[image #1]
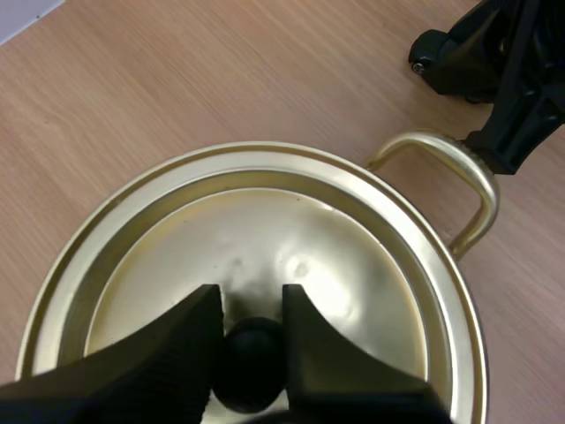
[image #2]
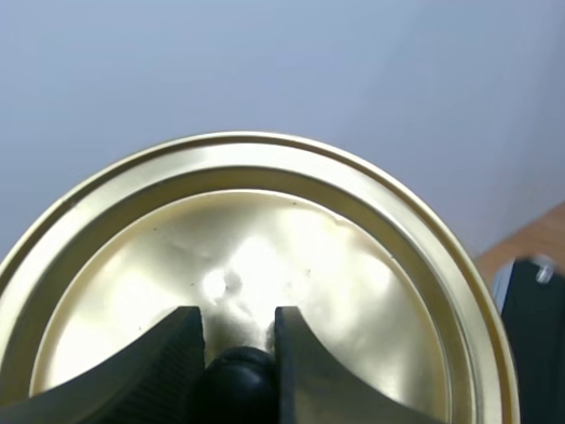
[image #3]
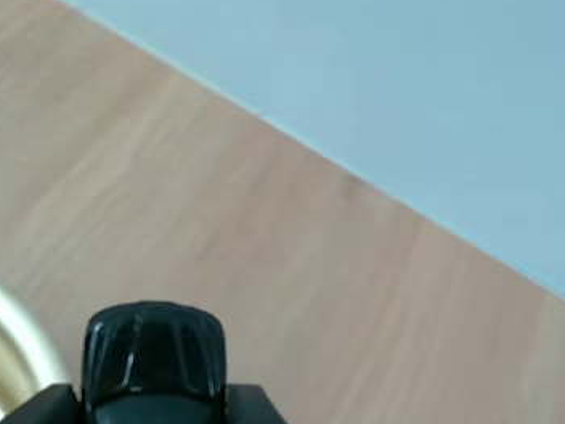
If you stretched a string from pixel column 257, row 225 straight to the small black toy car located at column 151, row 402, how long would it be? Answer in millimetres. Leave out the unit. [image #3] 254
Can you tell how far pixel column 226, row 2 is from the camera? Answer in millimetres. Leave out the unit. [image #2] 325
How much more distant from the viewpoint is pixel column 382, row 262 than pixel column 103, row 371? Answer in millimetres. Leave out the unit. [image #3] 259
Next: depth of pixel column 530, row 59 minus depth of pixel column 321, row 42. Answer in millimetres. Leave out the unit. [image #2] 142
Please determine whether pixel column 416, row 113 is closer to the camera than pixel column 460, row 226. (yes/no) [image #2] yes
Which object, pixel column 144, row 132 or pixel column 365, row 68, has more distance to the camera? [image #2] pixel column 365, row 68
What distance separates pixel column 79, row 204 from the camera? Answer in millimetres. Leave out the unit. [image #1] 222
